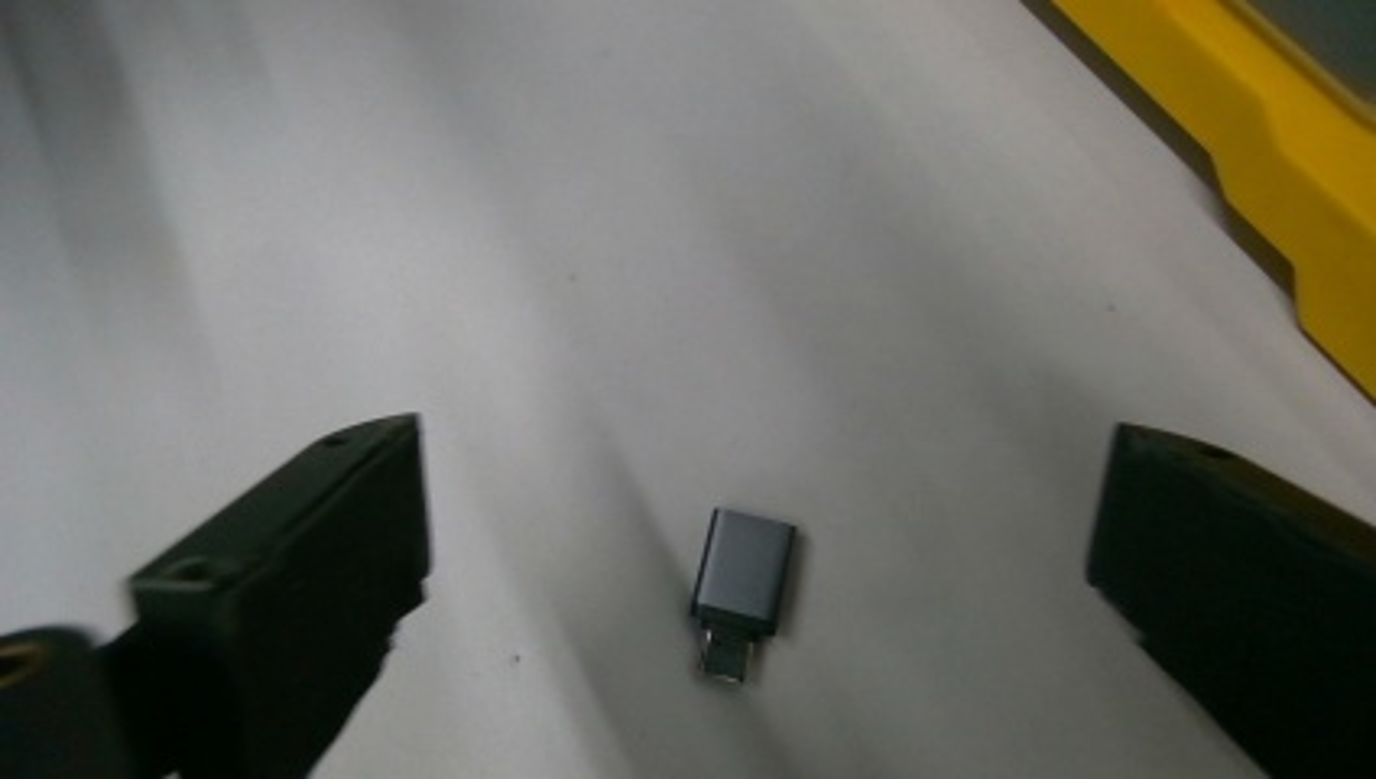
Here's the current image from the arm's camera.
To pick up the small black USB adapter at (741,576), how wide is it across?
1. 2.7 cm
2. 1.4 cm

2

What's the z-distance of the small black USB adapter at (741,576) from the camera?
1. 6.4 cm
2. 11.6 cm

2

